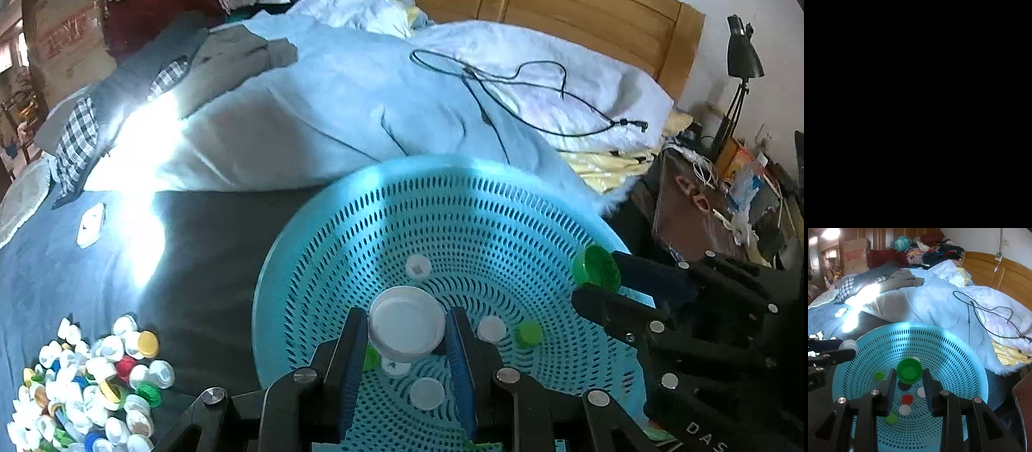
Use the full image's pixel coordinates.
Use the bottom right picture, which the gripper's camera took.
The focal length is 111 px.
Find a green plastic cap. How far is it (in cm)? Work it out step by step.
Pixel: (909, 371)
Opposite edges: (904, 358), (914, 383)
Size in pixels = √((914 - 904)² + (383 - 358)²) = 27 px
Real size ≈ 2.9 cm
Distance from the camera = focal length × real size / size in pixels = 111 × 2.9 / 27 = 11.9 cm
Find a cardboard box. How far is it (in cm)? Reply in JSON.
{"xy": [855, 255], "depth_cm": 117.1}
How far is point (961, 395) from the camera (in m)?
0.246
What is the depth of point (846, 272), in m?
1.273
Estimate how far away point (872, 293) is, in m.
0.717
